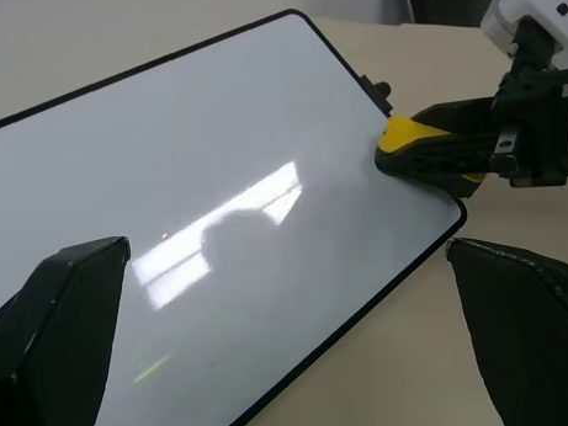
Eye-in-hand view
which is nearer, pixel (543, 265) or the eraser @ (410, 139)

pixel (543, 265)

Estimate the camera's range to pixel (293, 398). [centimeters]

26.0

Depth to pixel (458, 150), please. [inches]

11.3

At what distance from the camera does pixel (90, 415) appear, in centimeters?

7.7

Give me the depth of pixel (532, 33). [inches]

9.8

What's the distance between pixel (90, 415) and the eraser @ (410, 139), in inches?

11.0

